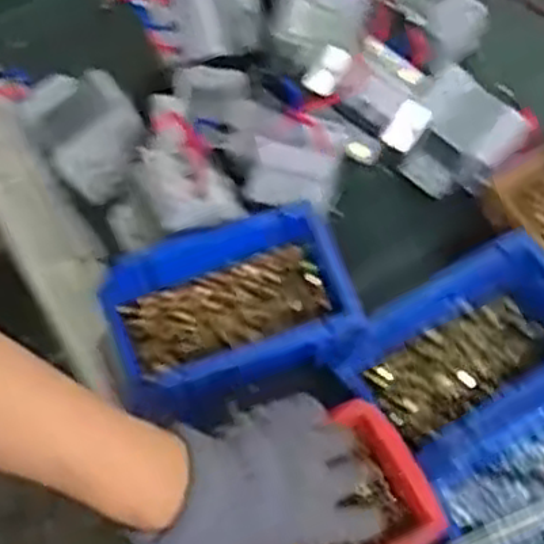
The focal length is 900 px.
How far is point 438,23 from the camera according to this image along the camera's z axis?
2.382 feet

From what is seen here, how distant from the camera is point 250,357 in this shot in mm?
572

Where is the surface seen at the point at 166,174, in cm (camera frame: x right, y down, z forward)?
(-7.2, -6.7, 63.1)

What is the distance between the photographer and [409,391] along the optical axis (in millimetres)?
604

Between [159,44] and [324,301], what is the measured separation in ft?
0.75

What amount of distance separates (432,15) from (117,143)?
0.888 ft

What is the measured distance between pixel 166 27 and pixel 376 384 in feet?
1.02

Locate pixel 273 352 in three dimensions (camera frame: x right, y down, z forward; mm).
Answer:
(1, 51, 574)

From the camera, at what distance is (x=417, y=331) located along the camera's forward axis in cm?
61.7

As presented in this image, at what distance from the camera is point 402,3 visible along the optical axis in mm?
722

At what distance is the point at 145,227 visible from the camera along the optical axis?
0.65m

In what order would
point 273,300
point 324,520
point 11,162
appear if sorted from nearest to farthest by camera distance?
point 324,520 → point 273,300 → point 11,162

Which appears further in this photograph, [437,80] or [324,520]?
[437,80]

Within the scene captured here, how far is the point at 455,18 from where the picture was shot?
72.4 cm

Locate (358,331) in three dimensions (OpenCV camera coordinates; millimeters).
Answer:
(56, 39, 578)

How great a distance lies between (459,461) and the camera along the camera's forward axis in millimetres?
536

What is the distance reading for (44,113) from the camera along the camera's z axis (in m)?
0.68

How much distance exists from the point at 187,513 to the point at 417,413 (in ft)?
0.65

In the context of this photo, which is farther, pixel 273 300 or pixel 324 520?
pixel 273 300

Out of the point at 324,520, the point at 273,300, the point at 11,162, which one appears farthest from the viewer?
the point at 11,162

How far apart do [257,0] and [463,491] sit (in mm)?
415

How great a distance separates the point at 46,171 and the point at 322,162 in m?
0.22
